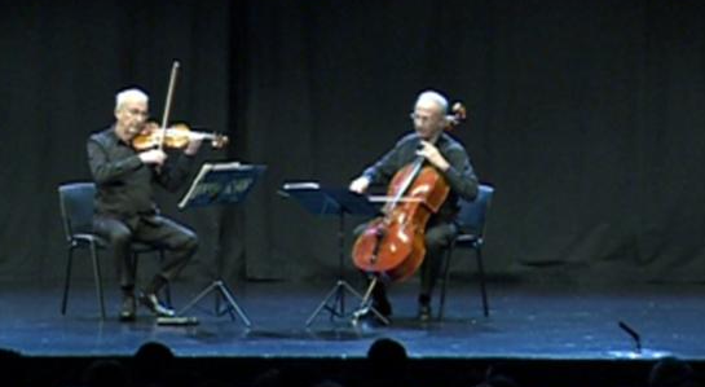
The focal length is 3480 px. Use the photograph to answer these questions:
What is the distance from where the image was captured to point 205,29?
2257cm

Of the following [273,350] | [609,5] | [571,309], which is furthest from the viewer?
[609,5]

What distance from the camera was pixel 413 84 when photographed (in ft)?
74.8

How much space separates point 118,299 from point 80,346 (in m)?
4.72

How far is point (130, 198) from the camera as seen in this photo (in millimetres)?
18112

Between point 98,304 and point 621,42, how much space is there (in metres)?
4.87

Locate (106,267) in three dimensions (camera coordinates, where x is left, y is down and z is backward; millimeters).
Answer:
(1598, 480, -22603)

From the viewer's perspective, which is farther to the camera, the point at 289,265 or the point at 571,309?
the point at 289,265

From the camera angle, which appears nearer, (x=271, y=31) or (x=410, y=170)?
(x=410, y=170)

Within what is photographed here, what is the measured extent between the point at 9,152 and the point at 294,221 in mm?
1920

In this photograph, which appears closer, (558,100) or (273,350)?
(273,350)

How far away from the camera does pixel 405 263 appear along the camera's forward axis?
56.4 feet

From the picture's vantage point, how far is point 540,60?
2280 cm

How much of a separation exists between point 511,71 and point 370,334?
6.19m

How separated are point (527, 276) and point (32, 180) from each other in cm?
328

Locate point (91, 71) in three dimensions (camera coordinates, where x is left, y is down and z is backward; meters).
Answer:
(1.70, -0.79, -22.62)

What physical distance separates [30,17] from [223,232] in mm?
1876

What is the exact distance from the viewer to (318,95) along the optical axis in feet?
74.7

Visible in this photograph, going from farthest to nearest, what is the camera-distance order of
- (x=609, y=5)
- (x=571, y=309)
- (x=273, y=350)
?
(x=609, y=5)
(x=571, y=309)
(x=273, y=350)

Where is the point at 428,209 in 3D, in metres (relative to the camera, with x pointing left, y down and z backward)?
(-0.38, 0.08, -17.52)

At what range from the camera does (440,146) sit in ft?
59.5

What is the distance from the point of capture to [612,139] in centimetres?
2288

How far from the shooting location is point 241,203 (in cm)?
2266
